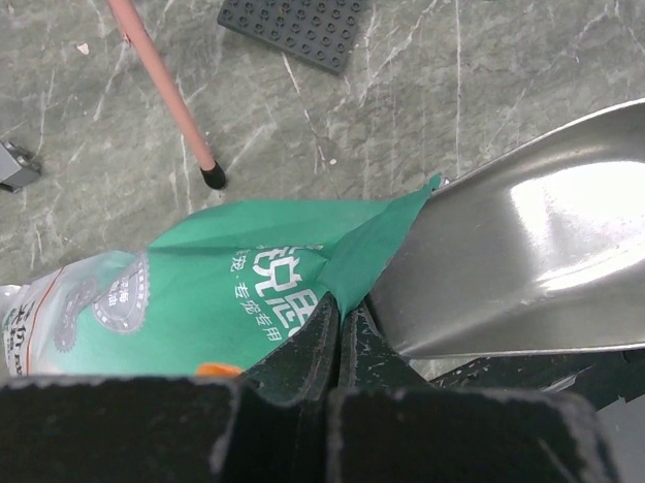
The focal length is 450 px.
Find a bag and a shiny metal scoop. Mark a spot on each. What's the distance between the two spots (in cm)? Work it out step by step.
Bag: at (192, 303), depth ≈ 18.1 cm
Shiny metal scoop: at (612, 243), depth ≈ 17.2 cm
Gap across the image ≈ 16.8 cm
Depth gap = 18.1 − 17.2 = 0.9 cm
Distance = √(gap across the image² + depth gap²) = √(16.8² + 0.9²) = 16.8 cm
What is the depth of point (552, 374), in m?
0.508
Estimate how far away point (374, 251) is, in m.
0.162
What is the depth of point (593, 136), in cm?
16.7
